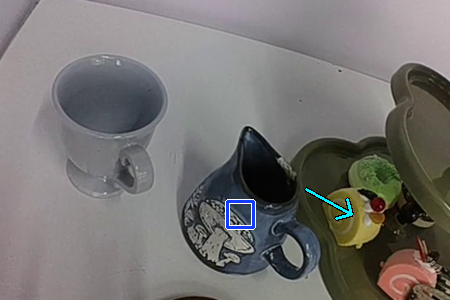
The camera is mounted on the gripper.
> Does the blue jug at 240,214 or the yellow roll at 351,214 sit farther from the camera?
The yellow roll.
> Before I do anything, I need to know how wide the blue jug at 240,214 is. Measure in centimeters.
11.1 cm.
